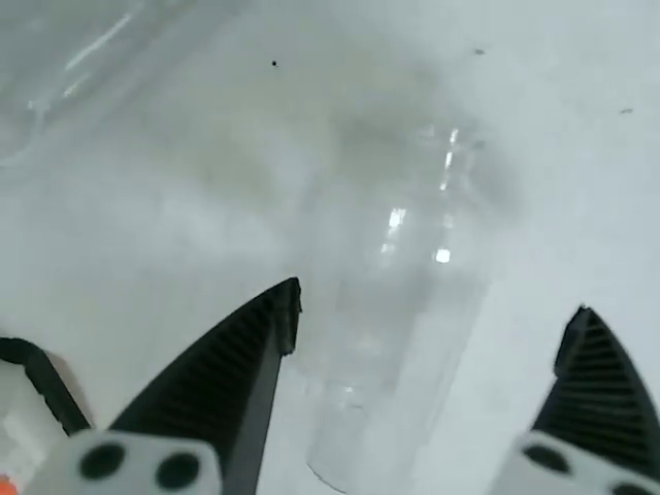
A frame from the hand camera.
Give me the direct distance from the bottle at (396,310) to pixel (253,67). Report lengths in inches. 3 in.
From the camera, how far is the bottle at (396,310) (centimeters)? 15 cm.
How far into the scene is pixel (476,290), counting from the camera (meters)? 0.15 m.
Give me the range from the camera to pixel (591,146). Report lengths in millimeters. 127 mm.
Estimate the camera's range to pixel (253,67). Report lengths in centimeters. 13 cm.
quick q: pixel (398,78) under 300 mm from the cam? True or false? True.
